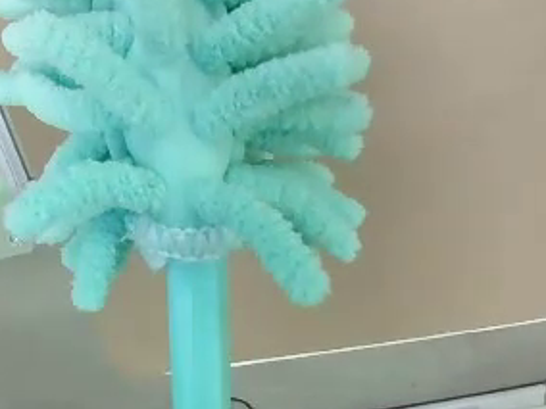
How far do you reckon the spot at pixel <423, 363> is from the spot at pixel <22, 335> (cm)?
92.8 centimeters
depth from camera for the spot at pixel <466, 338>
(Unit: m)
1.478 meters
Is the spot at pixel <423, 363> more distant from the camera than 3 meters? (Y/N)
N
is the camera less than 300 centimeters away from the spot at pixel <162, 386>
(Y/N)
Y
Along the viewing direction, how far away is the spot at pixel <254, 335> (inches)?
18.1 inches
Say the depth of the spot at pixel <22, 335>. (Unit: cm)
151.3 centimeters
